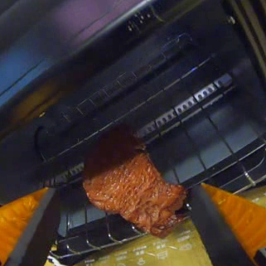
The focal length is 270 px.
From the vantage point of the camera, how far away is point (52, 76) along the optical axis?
0.116 metres

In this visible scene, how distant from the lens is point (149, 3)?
9.9 centimetres

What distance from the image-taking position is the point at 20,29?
55.4 centimetres

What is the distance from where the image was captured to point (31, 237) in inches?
4.03

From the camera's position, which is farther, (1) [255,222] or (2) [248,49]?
(2) [248,49]

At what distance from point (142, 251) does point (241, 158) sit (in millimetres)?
135

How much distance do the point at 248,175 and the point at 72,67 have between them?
149 millimetres

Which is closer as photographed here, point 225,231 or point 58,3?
point 225,231

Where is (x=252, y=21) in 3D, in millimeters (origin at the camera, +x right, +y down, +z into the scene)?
(60, -59, 113)

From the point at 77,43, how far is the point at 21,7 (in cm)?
55.1

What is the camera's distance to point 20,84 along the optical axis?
128 mm

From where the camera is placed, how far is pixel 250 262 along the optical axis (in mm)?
80

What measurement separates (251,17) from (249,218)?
0.108 meters

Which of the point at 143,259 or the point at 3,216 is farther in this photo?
the point at 143,259

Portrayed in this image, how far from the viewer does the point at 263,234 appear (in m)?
0.096

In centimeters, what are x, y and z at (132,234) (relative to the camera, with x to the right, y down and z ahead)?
(0.0, 9.8, 21.3)

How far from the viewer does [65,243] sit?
244 millimetres
